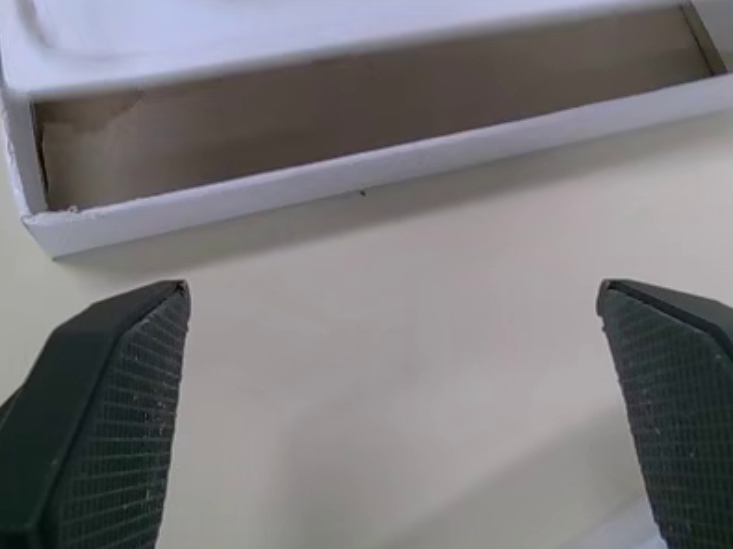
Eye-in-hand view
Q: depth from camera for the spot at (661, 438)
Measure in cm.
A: 8.8 centimeters
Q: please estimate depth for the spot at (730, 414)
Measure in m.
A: 0.073 meters
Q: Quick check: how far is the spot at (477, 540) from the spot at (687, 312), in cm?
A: 9.0 centimeters
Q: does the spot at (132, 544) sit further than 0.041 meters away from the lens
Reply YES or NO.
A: YES
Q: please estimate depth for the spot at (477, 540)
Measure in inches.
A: 6.1 inches
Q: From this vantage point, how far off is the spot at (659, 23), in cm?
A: 20.8 centimeters
